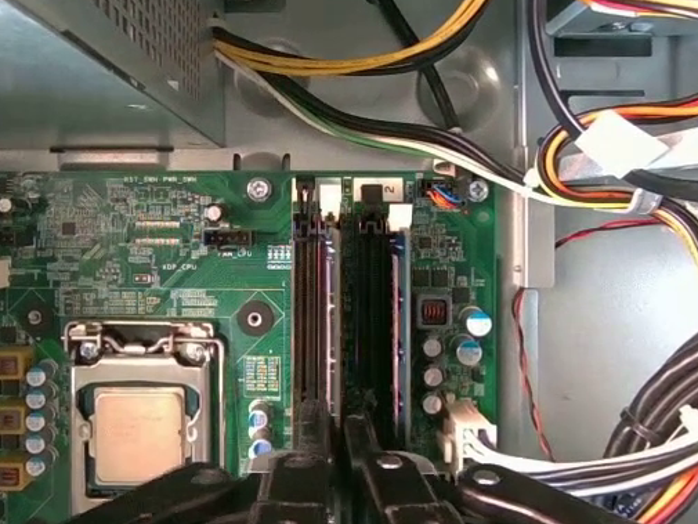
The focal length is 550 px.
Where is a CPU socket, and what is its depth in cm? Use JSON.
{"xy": [137, 426], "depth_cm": 17.9}
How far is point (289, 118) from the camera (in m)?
0.193
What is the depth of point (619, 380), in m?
0.198
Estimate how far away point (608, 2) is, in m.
0.129
